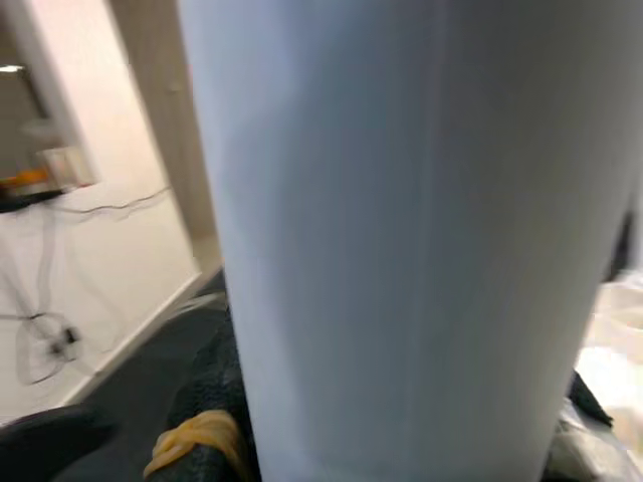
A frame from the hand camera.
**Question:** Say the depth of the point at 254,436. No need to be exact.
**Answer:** approx. 7 centimetres

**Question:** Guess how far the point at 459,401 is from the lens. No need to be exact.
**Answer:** approx. 6 centimetres

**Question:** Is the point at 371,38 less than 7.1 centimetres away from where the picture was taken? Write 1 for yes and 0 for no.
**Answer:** 1

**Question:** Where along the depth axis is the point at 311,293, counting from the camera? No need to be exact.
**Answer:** approx. 5 centimetres

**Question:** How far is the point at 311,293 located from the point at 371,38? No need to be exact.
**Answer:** approx. 3 centimetres

